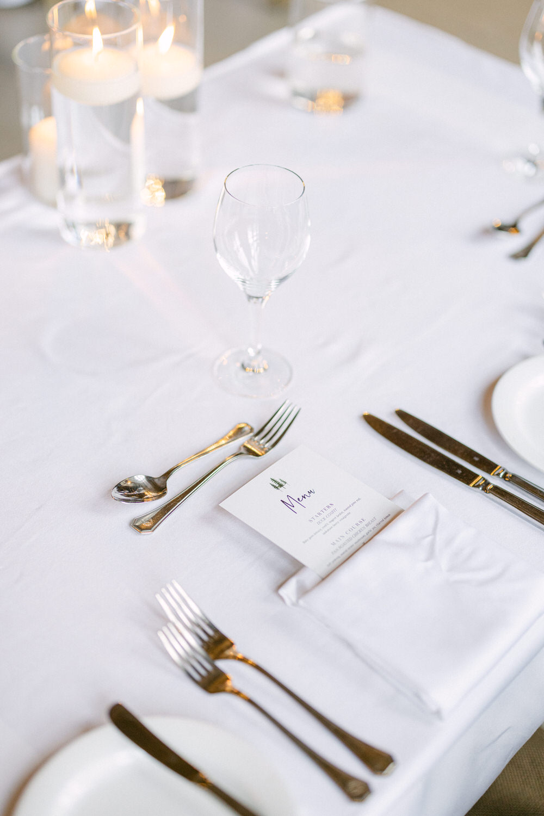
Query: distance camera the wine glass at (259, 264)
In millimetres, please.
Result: Close to 896 millimetres.
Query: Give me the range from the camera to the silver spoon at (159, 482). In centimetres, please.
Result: 86.3 centimetres.
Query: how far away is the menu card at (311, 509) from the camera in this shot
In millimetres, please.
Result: 843 millimetres or so.
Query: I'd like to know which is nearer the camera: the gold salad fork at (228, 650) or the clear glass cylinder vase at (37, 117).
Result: The gold salad fork, it seems.
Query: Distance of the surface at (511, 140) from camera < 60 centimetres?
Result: nope
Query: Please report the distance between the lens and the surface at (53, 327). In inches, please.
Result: The camera is 39.5 inches from the surface at (53, 327).
